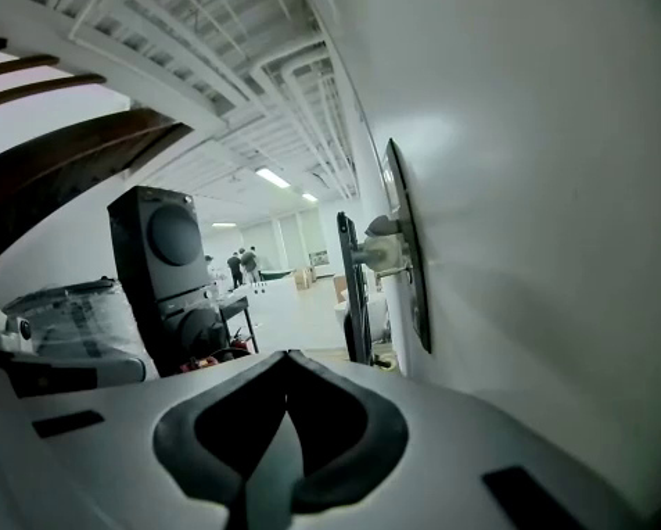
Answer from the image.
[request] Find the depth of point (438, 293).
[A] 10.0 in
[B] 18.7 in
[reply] [A]
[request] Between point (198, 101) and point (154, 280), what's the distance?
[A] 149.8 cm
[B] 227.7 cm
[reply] [A]
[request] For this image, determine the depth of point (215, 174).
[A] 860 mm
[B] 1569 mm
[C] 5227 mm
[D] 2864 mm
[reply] [D]
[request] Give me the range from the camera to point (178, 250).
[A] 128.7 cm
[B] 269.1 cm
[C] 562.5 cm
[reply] [A]
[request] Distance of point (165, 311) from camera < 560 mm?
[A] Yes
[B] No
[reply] [B]
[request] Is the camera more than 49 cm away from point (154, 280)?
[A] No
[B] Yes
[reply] [B]
